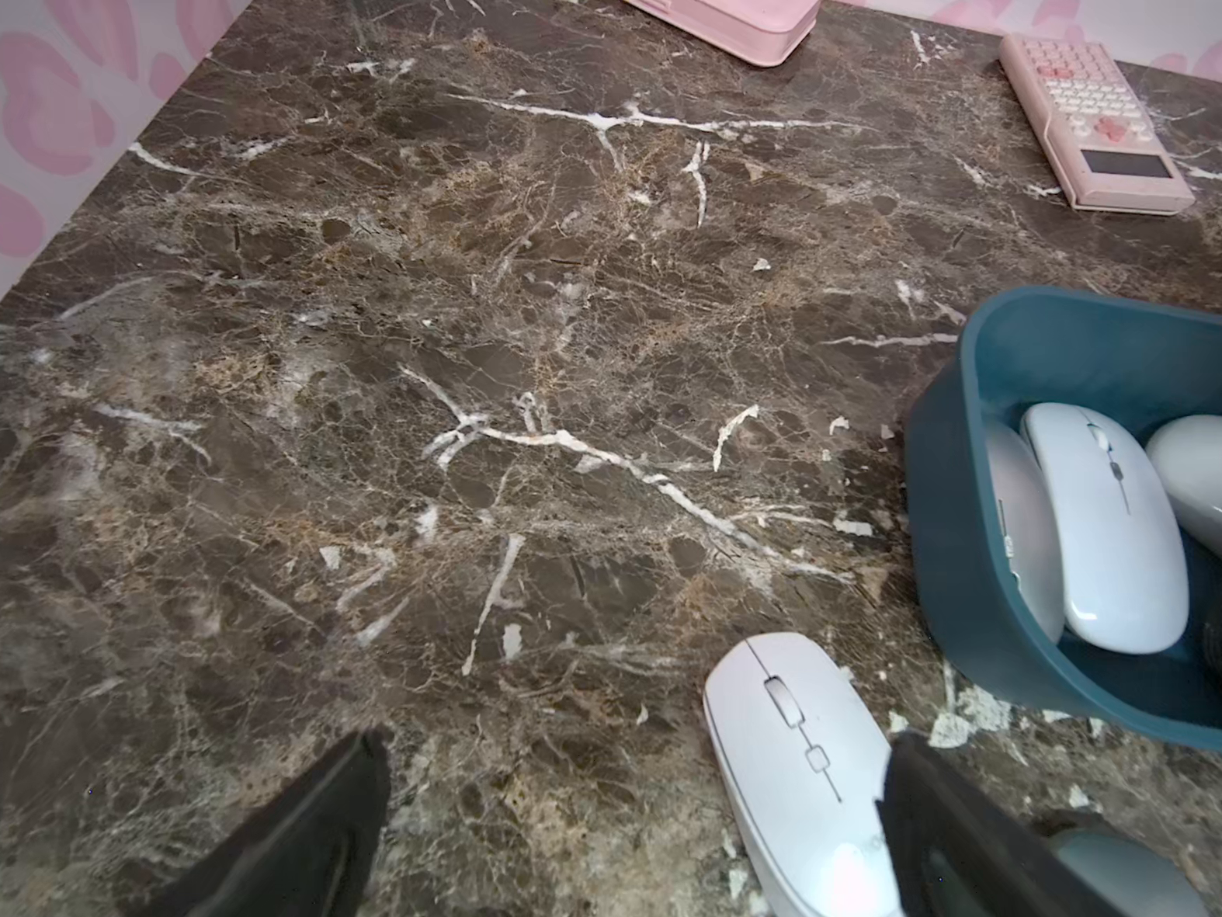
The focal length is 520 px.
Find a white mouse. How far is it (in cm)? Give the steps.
Location: (1126, 603)
Edges: (1085, 408), (1140, 653)
Size in the image = sqrt((1140 - 1085)**2 + (653 - 408)**2) = 251 px
True size ~ 10.6 cm
Distance = focal length * true size / size in the image = 520 * 10.6 / 251 = 22.0 cm
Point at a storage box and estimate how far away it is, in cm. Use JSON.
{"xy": [1152, 363], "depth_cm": 24.2}
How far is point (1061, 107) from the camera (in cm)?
36.0
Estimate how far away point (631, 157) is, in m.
0.328
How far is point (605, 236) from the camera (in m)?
0.299
